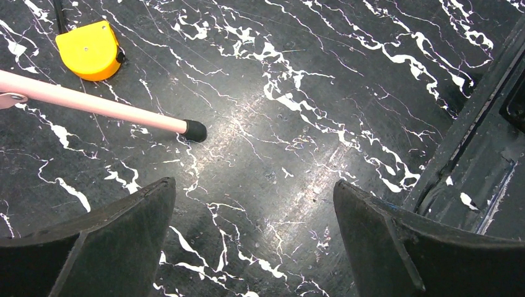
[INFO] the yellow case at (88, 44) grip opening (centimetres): 5.6
